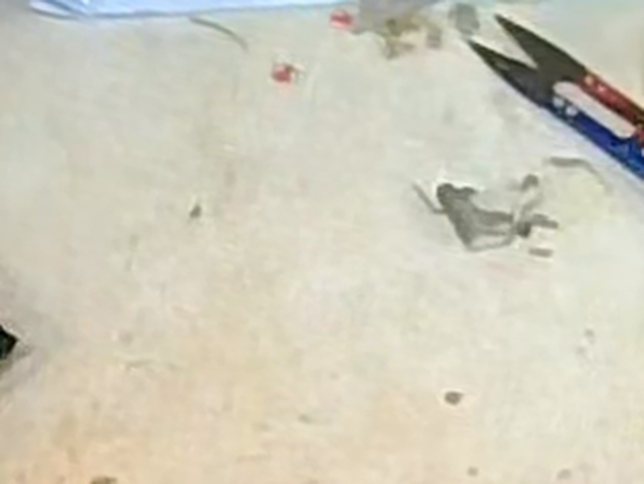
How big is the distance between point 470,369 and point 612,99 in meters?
0.12

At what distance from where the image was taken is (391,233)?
0.49 metres

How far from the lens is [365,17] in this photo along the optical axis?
540 millimetres

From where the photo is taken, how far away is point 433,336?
0.46 metres

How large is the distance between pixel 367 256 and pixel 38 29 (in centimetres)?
15.7

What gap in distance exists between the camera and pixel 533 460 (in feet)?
1.43

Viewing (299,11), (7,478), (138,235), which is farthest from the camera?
(299,11)

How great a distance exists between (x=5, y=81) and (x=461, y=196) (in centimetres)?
17.4

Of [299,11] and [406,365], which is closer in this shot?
[406,365]

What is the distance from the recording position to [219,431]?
0.44 metres

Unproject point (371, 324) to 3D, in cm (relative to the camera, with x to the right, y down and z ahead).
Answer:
(1.6, 2.7, 46.7)

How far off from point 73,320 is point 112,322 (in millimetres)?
13

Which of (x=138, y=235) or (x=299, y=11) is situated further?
(x=299, y=11)

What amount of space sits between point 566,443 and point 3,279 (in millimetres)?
189

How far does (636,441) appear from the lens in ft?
1.44

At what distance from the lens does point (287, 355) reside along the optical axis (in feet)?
1.51

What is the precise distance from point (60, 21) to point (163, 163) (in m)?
0.08

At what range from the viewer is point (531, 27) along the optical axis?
0.54 m

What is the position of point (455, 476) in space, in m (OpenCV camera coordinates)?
(0.040, 0.071, 0.433)

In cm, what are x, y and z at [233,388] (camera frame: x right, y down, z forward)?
(-2.8, 4.6, 45.2)

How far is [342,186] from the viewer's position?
1.636ft

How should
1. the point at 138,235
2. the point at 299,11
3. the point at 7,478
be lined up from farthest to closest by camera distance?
the point at 299,11, the point at 138,235, the point at 7,478
